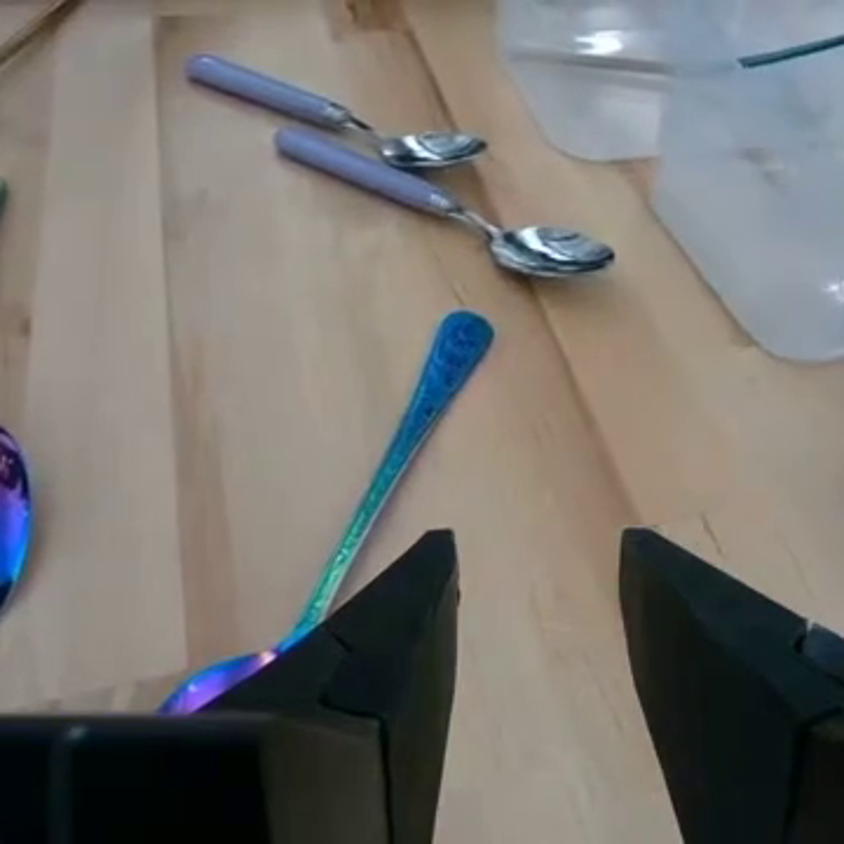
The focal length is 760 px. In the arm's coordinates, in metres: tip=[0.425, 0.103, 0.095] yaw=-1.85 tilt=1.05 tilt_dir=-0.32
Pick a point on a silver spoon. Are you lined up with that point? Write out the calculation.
Silver spoon: at (538, 249)
Going straight down, the gripper lands at: (487, 767)
Gap right in the picture ≈ 0.019 m
Gap up in the picture ≈ 0.188 m
Picture right, in the arm's axes = (cos(yaw), sin(yaw)) = (cos(-1.85), sin(-1.85)) = (-0.276, -0.961)
Picture up, in the arm's axes = (-sin(yaw), cos(yaw)) = (0.961, -0.276)
Move = gap right × picture right + gap up × picture up = 0.019 × (-0.276, -0.961) + 0.188 × (0.961, -0.276) = (0.175, -0.070) m
New position = tip + move = (0.425, 0.103) + (0.175, -0.070) = (0.600, 0.033) m
Distance to move = √(0.175² + (-0.070)²) = 0.188 m
Lined up (within 0.02 m)? 0.188 ≥ 0.02, so no
